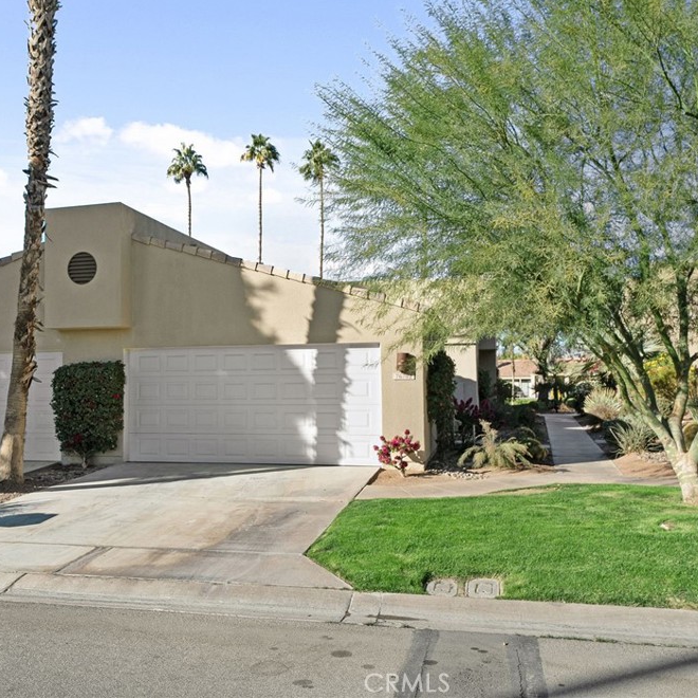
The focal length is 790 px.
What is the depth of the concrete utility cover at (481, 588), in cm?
699.2
